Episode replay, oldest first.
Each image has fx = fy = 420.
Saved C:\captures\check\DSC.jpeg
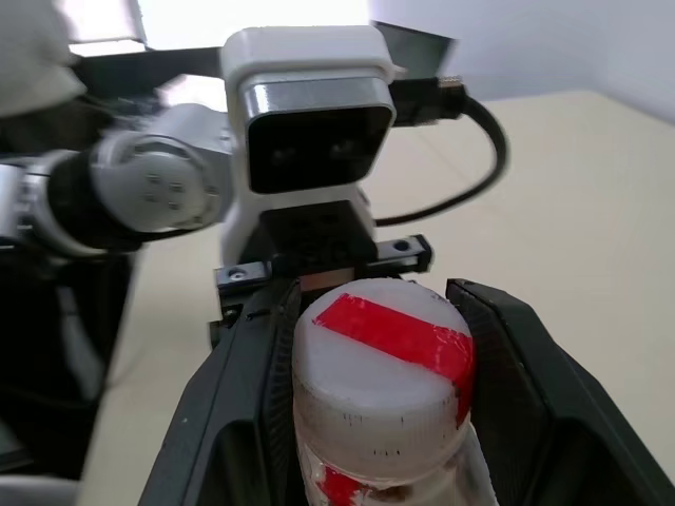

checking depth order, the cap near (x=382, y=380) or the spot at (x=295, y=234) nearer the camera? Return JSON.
{"value": "cap near (x=382, y=380)"}
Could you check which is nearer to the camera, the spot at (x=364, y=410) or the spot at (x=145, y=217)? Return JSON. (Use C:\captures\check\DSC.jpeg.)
{"value": "spot at (x=364, y=410)"}
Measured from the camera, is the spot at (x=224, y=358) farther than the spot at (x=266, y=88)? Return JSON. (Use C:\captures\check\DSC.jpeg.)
{"value": false}
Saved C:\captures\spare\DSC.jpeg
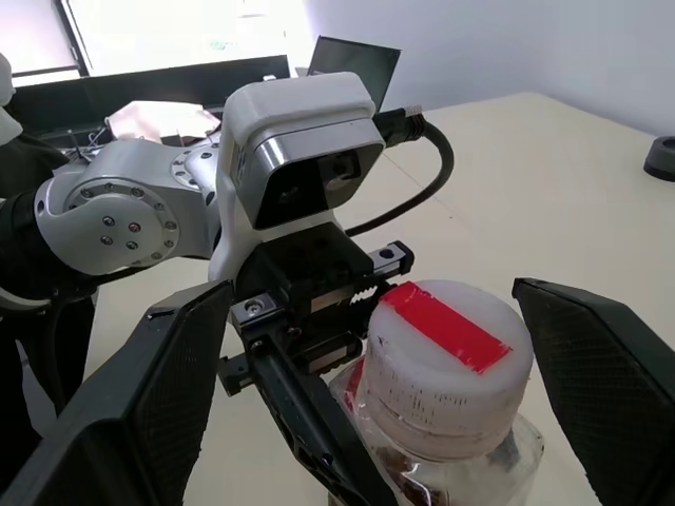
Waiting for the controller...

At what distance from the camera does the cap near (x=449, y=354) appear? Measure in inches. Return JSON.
{"value_in": 3.6}
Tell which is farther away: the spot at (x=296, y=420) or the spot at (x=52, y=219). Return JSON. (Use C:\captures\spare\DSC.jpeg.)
{"value": "spot at (x=52, y=219)"}
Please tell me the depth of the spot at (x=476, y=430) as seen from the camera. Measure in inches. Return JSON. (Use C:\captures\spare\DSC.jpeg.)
{"value_in": 3.5}
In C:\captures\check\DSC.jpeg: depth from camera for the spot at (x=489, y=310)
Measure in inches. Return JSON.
{"value_in": 3.0}
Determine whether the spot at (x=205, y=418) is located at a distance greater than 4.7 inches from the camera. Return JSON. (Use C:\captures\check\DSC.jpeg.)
{"value": false}
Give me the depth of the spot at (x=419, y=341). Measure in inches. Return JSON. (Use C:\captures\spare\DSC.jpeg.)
{"value_in": 3.7}
